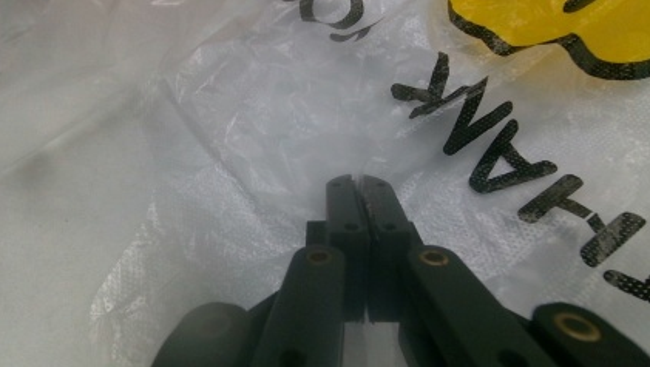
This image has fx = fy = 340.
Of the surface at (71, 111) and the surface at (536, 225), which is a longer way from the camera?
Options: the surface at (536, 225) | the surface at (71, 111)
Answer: the surface at (71, 111)
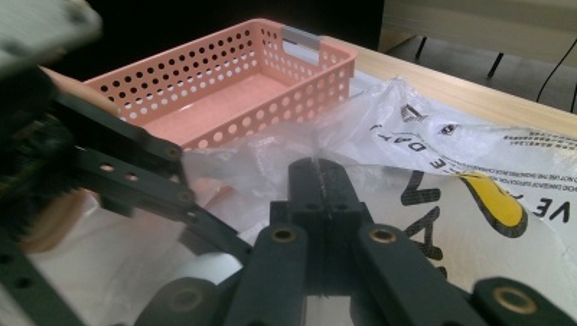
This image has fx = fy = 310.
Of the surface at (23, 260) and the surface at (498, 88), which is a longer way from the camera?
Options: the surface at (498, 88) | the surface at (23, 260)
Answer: the surface at (498, 88)
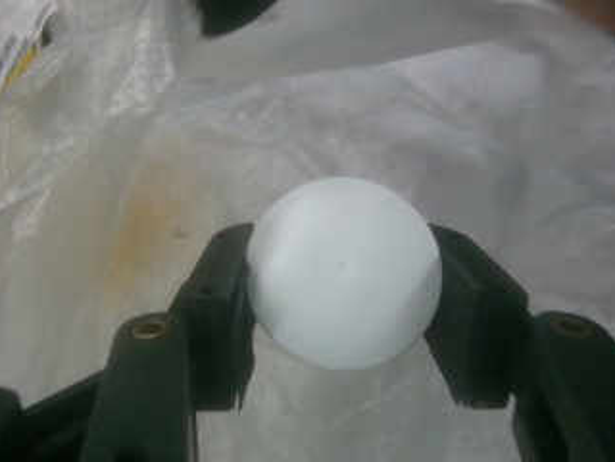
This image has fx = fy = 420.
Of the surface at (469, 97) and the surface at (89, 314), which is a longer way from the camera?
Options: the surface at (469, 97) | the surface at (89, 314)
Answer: the surface at (469, 97)
